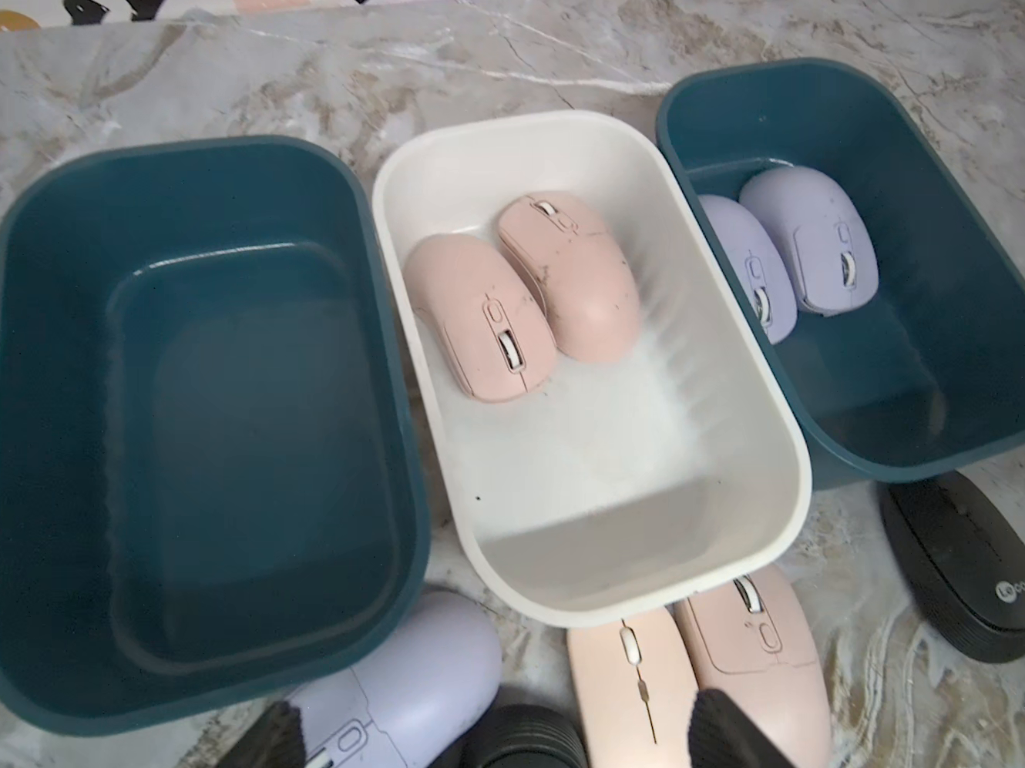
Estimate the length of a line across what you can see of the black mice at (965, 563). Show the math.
Real span: about 6.0 cm
Opposite edges: (911, 589), (1019, 539)
Apparent span = sqrt((1019 - 911)^2 + (589 - 539)^2) = 119 px
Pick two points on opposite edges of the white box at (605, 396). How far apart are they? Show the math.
Real span: about 24.6 cm
Opposite edges: (530, 115), (662, 604)
Apparent span = sqrt((662 - 530)^2 + (604 - 115)^2) = 507 px
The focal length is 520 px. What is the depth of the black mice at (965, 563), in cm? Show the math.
Depth = focal length * real span / apparent span = 520 * 6.0 / 119 = 26.2 cm
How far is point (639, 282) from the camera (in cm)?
31.7
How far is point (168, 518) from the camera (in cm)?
25.3
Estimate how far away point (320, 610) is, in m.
0.246
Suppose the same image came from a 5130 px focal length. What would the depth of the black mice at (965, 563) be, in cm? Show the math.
Depth = focal length * real span / apparent span = 5130 * 6.0 / 119 = 258.7 cm
